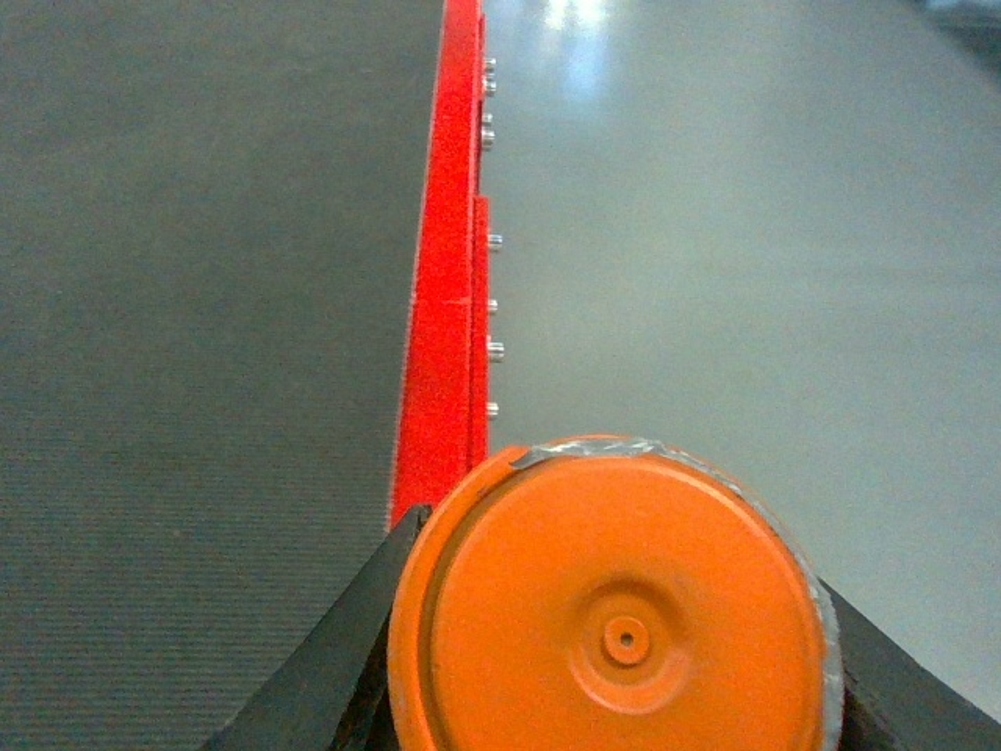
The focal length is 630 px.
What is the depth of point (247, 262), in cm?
33.7
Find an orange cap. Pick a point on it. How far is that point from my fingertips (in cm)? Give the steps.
Where the fingertips would meet: at (566, 533), depth ~ 10.1 cm
Orange cap: at (599, 595), depth ~ 6.3 cm
Ahead = object depth - fingertip depth = 6.3 - 10.1 = -3.8 cm
Right of the fingertips ~ 0.0 cm
Down from the fingertips ~ -0.2 cm
Total distance = sqrt(ahead**2 + right**2 + down**2) = sqrt((-3.8)**2 + 0.0**2 + (-0.2)**2) = 3.8 cm
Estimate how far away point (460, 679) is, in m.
0.06
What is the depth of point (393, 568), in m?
0.07
